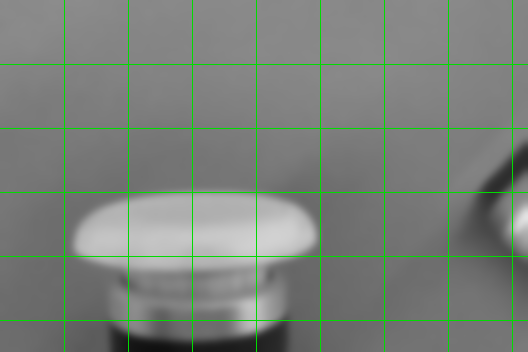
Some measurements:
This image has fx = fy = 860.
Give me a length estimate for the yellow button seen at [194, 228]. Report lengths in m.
0.040
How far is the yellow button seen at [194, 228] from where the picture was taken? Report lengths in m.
0.142
